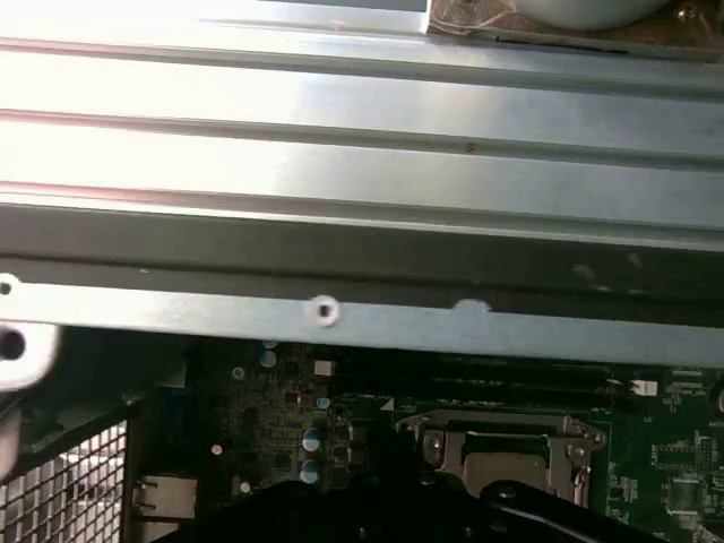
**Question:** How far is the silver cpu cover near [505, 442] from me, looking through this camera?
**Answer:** 21.3 cm.

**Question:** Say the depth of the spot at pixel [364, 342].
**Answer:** 7.0 cm.

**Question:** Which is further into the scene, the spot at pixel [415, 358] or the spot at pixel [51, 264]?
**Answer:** The spot at pixel [415, 358].

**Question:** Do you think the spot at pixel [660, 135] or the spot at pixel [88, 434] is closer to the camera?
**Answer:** The spot at pixel [88, 434].

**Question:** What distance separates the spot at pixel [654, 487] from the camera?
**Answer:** 21.7 cm.

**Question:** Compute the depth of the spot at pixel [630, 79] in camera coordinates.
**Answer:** 24.8 cm.

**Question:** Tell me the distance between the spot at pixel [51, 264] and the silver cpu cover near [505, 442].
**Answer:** 20.2 cm.

